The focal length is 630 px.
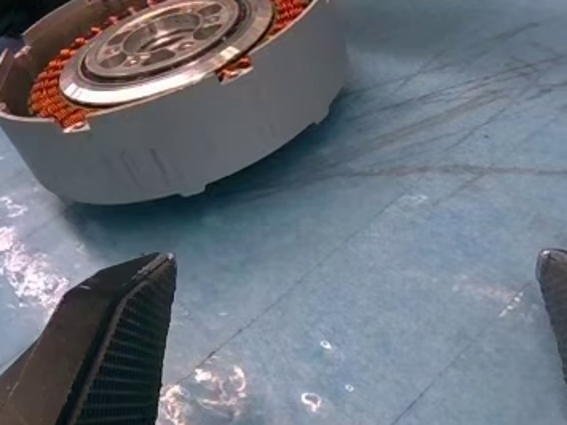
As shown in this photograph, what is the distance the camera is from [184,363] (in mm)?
124

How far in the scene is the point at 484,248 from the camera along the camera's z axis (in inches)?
4.91

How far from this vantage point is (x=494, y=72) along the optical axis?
0.165 meters

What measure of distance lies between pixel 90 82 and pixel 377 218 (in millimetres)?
82

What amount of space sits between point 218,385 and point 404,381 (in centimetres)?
3.5

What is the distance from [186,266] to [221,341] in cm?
2.5

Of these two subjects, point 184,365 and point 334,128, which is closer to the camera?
point 184,365

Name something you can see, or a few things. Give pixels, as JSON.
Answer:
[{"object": "housing", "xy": [176, 74]}]

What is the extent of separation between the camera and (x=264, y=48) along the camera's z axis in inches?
5.25

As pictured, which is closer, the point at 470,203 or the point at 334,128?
the point at 470,203

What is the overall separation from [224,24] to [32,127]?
0.177ft

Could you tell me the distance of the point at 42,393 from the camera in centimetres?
6.6

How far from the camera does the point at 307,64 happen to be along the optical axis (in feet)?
0.472

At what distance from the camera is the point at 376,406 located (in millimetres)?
107

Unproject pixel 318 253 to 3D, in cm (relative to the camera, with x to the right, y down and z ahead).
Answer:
(0.8, 0.9, 13.6)

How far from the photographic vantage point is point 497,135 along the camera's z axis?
147 millimetres

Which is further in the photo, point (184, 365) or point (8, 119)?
point (8, 119)

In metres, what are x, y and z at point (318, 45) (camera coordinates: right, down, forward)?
(0.008, -0.039, 0.146)
